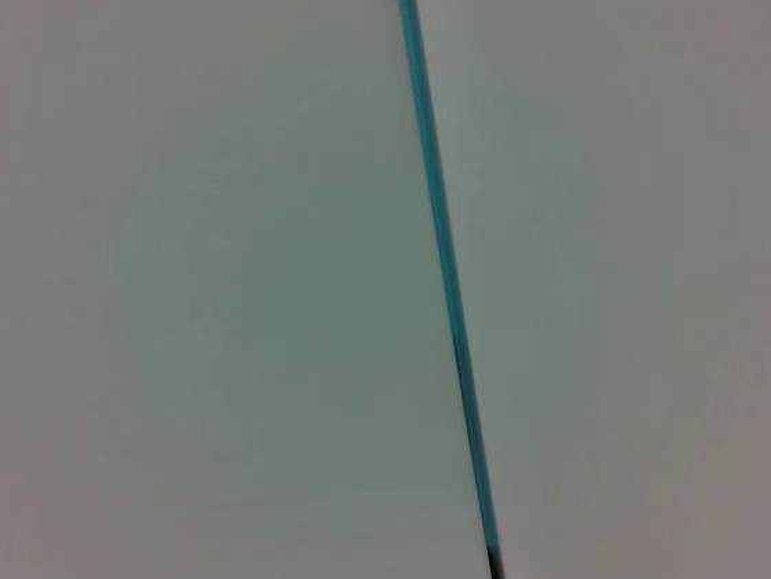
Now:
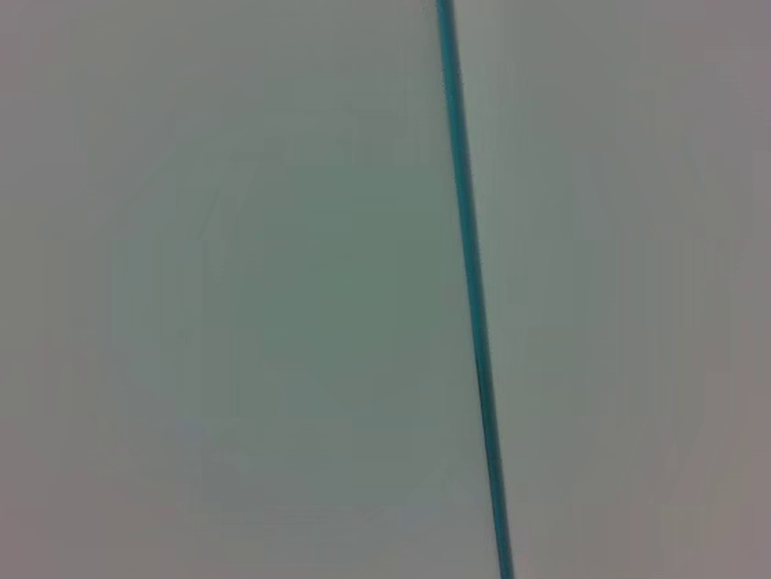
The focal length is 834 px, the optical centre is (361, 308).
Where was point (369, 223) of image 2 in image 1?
[374, 262]
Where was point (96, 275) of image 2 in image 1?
[106, 326]
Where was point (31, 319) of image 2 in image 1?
[44, 372]
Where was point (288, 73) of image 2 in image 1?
[287, 120]
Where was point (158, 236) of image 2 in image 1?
[166, 285]
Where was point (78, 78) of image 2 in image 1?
[82, 134]
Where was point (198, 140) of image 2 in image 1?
[202, 189]
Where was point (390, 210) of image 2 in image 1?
[394, 249]
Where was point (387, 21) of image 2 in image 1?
[383, 64]
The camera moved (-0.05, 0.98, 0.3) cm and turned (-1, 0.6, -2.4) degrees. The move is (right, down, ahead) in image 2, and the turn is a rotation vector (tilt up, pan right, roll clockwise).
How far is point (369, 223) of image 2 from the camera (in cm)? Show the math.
Match in image 1: (374, 262)
Lens distortion: small
With the camera's turn undone = (374, 262) rotated by (1, -0.6, 2.4) degrees = (367, 248)
Parallax in y = 248 - 223 = 25 px
Pixels from centre = 248 - 308 = -60 px
Depth = (focal length * move down - pixels from centre * move ahead) / parallax = (834 * 0.98 - (-60) * 0.3) / 25 = (817.32 - (-18)) / 25 = 835.32 / 25 = 33.4 cm
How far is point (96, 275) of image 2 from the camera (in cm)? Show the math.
Match in image 1: (106, 326)
Lens distortion: small
With the camera's turn undone = (106, 326) rotated by (1, -0.6, 2.4) degrees = (96, 301)
Parallax in y = 301 - 275 = 26 px
Pixels from centre = 301 - 308 = -7 px
Depth = (focal length * move down - pixels from centre * move ahead) / parallax = (834 * 0.98 - (-7) * 0.3) / 26 = (817.32 - (-2.1)) / 26 = 819.42 / 26 = 31.5 cm
